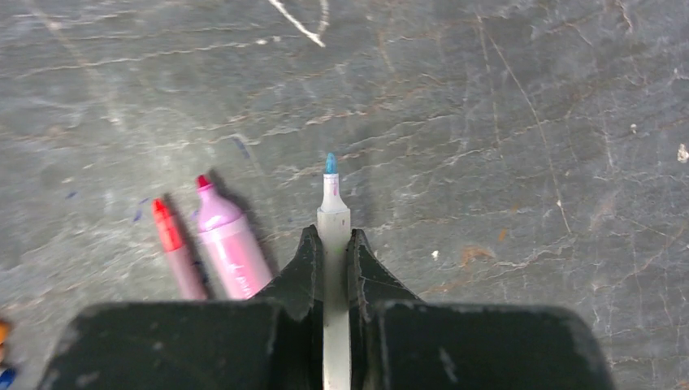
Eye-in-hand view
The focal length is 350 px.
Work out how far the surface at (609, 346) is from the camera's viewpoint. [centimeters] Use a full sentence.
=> The surface at (609, 346) is at a depth of 21.5cm.
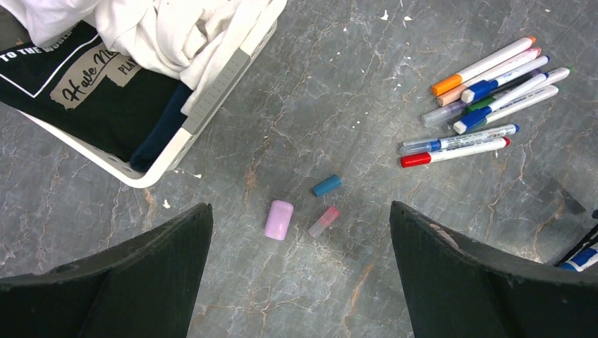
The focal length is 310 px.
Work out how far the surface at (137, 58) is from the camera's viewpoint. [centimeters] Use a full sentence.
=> The surface at (137, 58) is at a depth of 24.3cm.
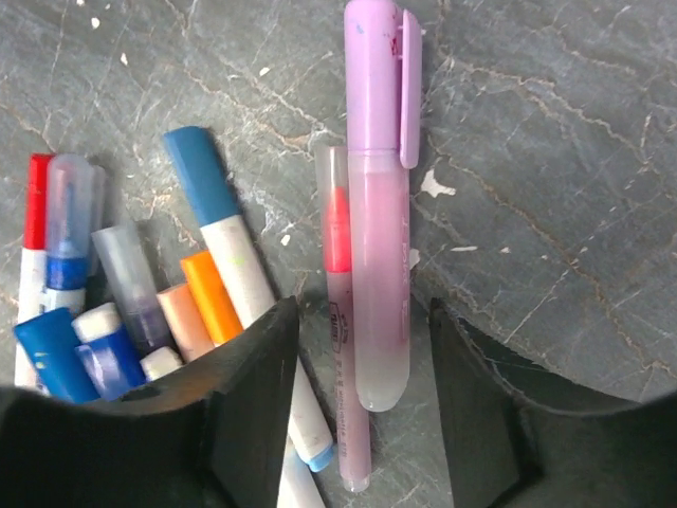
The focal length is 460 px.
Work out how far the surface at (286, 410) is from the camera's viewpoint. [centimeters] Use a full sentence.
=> The surface at (286, 410) is at a depth of 12.2cm.
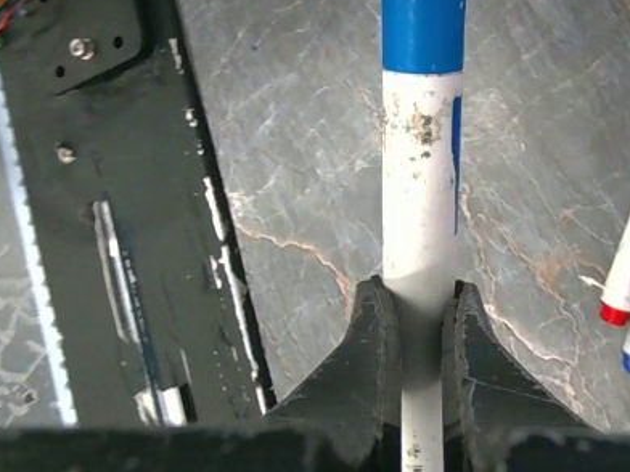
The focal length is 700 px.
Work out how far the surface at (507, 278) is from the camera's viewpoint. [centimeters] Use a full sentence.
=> The surface at (507, 278) is at a depth of 26.1cm.
